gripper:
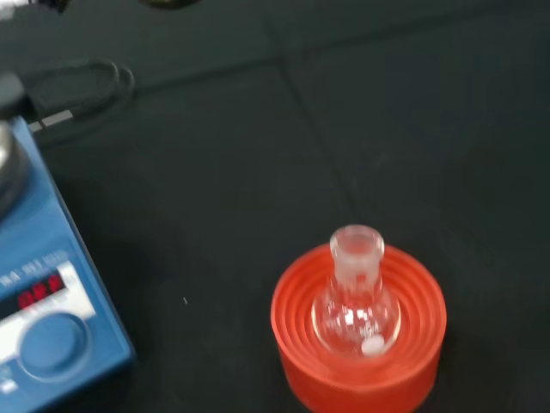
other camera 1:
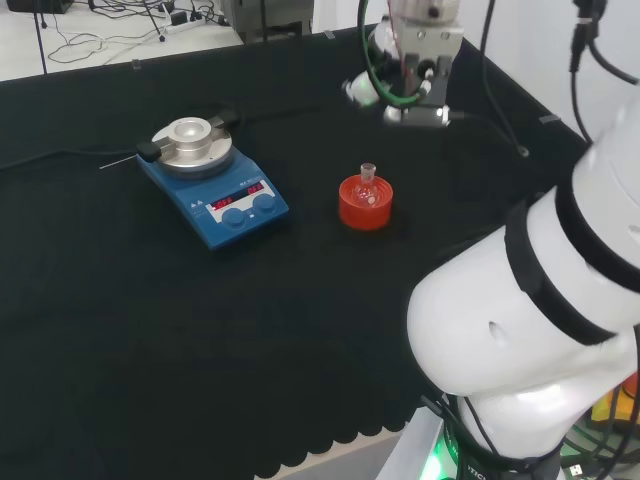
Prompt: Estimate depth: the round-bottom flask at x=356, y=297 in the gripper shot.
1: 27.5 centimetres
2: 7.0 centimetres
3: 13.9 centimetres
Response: 1

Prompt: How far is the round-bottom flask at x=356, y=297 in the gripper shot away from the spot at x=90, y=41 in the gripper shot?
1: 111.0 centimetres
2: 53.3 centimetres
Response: 2

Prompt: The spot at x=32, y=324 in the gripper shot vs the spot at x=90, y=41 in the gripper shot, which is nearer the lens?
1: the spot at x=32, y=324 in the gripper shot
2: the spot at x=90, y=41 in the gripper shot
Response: 1

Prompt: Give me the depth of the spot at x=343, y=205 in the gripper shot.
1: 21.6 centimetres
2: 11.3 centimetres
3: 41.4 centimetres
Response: 3

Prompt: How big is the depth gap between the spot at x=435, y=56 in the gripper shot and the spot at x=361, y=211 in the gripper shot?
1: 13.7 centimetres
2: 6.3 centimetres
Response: 1

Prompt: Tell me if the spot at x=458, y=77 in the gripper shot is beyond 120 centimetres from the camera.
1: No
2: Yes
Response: 1

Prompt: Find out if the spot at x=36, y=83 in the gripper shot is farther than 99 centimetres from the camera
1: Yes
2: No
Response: 2

